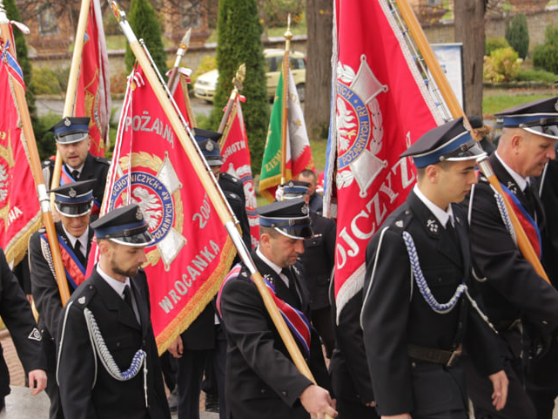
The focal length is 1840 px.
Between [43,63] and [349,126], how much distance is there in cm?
4978

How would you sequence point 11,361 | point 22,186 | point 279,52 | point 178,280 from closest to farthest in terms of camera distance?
point 178,280, point 22,186, point 11,361, point 279,52

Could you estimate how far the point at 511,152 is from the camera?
10985 millimetres

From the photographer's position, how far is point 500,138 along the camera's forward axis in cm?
1131

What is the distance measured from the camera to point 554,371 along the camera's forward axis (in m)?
11.4

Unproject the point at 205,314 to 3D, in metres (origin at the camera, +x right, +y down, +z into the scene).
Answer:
(-0.54, 0.77, 13.55)

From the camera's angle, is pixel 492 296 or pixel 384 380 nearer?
pixel 384 380

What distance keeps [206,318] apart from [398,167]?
10.4 ft

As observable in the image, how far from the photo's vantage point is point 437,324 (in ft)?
29.5

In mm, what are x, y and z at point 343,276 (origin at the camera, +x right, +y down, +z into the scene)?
(366, 381, 10471)

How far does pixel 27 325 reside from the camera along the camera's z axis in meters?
11.9

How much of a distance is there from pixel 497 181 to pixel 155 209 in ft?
10.3

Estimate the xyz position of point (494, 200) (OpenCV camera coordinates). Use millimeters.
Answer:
(1224, -49, 10466)

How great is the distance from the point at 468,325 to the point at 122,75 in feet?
180

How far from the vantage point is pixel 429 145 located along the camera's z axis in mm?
8837

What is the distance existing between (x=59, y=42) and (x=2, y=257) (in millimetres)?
42243

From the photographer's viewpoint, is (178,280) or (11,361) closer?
(178,280)

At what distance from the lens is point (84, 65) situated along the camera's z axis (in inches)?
654

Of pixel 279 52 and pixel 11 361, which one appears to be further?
pixel 279 52

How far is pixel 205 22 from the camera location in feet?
253

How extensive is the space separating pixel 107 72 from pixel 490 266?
24.6 feet

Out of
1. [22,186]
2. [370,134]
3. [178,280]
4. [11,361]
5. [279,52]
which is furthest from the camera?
[279,52]

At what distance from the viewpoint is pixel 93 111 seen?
55.0 ft
